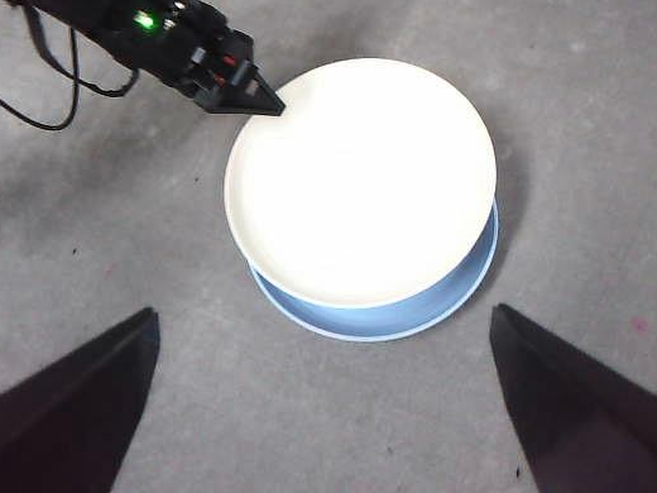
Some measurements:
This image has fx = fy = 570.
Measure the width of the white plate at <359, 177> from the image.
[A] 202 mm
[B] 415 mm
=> A
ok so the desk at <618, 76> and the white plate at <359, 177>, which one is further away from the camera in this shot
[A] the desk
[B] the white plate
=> A
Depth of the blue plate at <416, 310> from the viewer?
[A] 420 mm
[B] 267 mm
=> A
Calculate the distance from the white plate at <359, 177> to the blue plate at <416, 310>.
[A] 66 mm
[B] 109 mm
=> B
